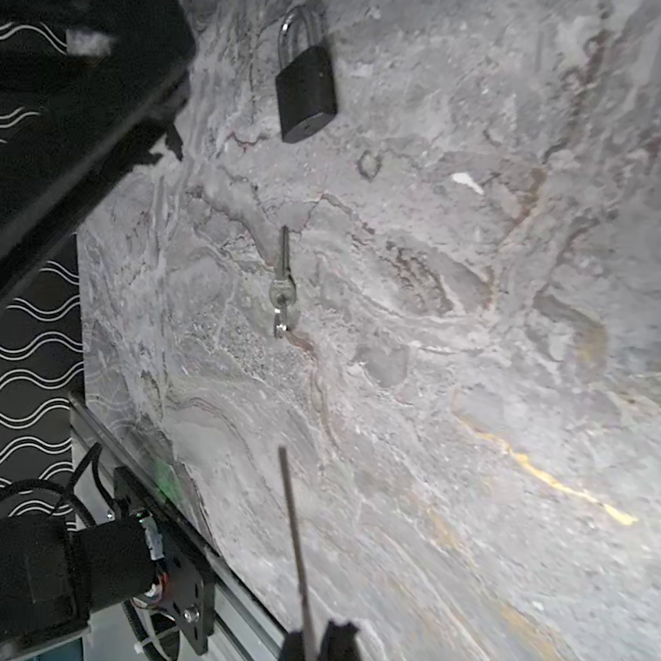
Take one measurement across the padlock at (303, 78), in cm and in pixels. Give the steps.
True size ≈ 6.2 cm
Edges: (295, 7), (311, 136)
Apparent size = √((311 − 295)² + (136 − 7)²) = 130 px
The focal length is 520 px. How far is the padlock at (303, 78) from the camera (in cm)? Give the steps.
Distance from the camera = focal length × true size ÷ apparent size = 520 × 6.2 ÷ 130 = 24.8 cm
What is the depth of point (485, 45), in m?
0.173
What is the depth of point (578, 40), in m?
0.150
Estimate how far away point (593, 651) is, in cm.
16.5
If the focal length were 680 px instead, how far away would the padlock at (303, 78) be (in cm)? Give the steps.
Distance from the camera = focal length × true size ÷ apparent size = 680 × 6.2 ÷ 130 = 32.4 cm
